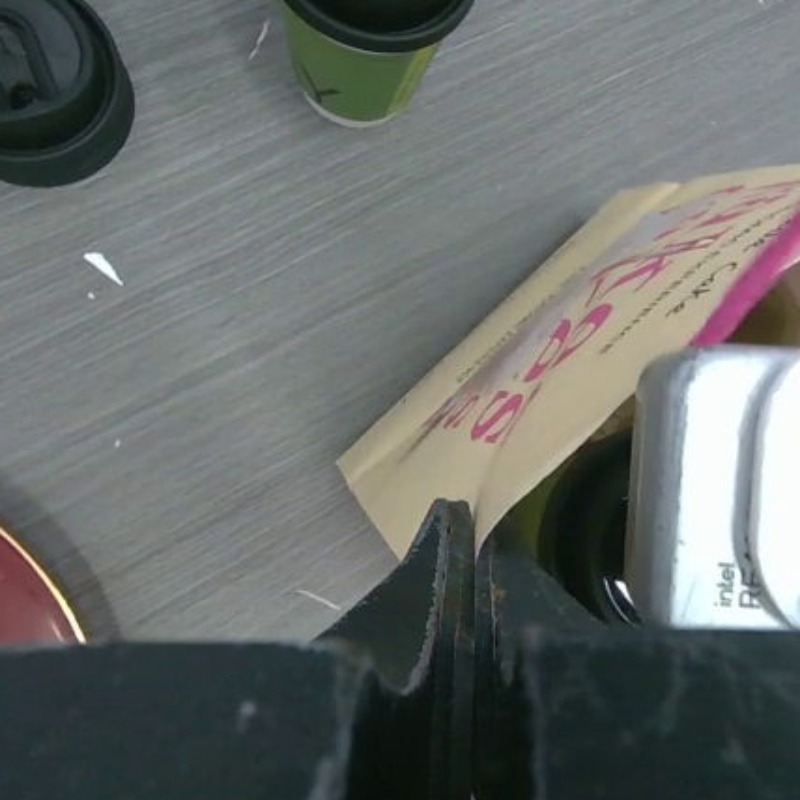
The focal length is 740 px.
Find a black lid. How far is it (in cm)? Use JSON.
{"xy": [371, 10], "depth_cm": 28.0}
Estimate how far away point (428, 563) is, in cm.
10.5
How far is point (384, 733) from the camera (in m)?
0.043
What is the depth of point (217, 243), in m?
0.371
